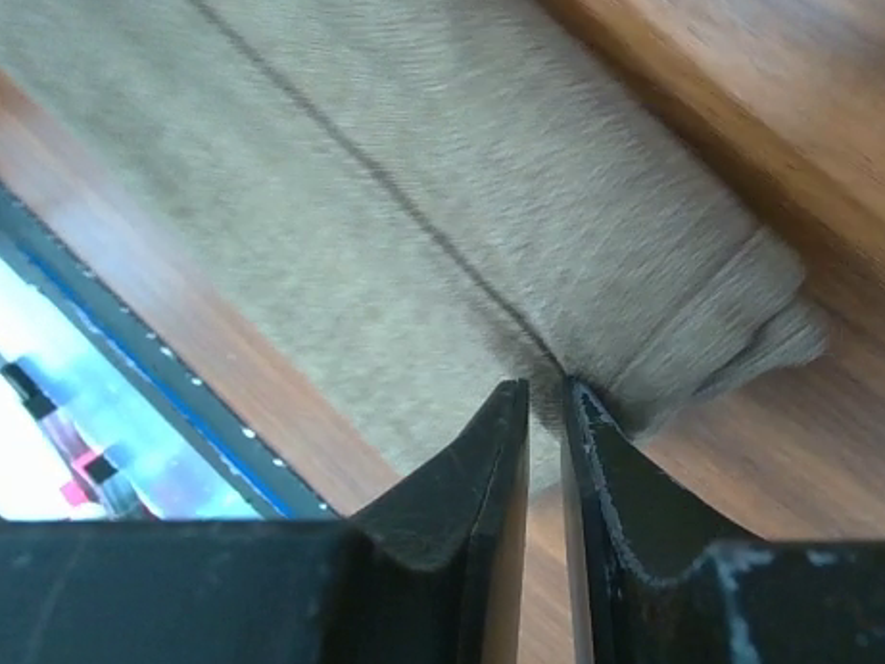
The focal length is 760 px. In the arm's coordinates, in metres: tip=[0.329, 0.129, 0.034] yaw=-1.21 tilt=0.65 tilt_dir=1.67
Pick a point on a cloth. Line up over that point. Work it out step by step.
Cloth: pixel (404, 171)
Spot straight below the gripper: (558, 378)
Error right in the picture: about -0.045 m
Error up in the picture: about 0.028 m
Picture right, in the arm's axes = (cos(yaw), sin(yaw)) = (cos(-1.21), sin(-1.21)) = (0.353, -0.936)
Picture up, in the arm's axes = (-sin(yaw), cos(yaw)) = (0.936, 0.353)
Move = error right * picture right + error up * picture up = -0.045 * (0.353, -0.936) + 0.028 * (0.936, 0.353) = (0.010, 0.052) m
New position = tip + move = (0.329, 0.129) + (0.010, 0.052) = (0.339, 0.181) m
Length of the move = sqrt(0.010^2 + 0.052^2) = 0.053 m
Already lined up (within 0.02 m)? 0.053 >= 0.02, so no
